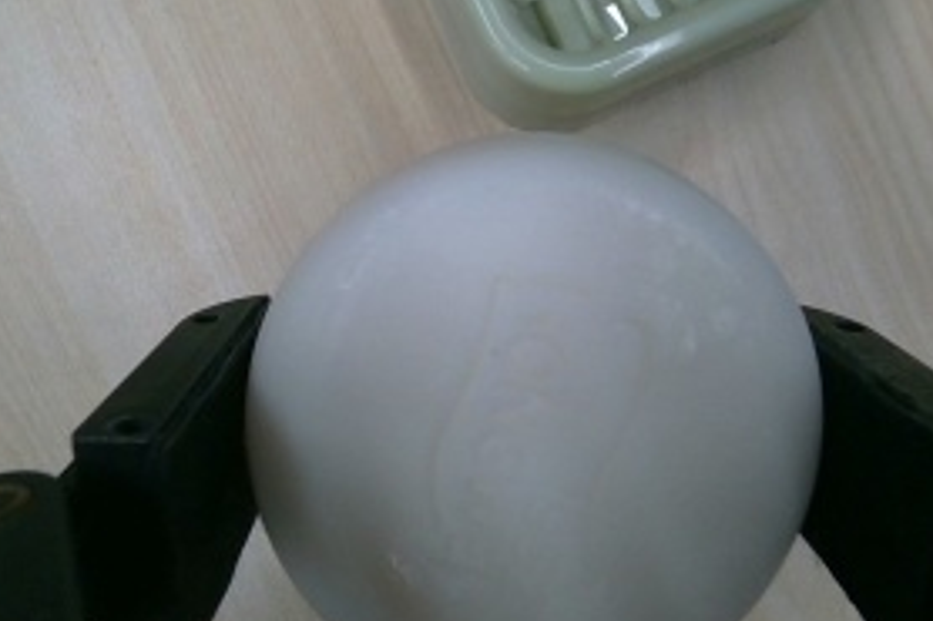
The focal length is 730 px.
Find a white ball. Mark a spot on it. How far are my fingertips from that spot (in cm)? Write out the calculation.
Where the fingertips would meet: pixel (499, 330), depth ≈ 11.2 cm
White ball: pixel (535, 431), depth ≈ 7.0 cm
Forward = object depth − fingertip depth = 7.0 − 11.2 = -4.2 cm
Right of the fingertips ≈ 0.0 cm
Down from the fingertips ≈ 0.7 cm
Distance = √(forward² + right² + down²) = √((-4.2)² + 0.0² + 0.7²) = 4.3 cm
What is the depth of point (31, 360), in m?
0.170
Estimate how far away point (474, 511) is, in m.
0.071
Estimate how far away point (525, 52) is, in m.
0.134
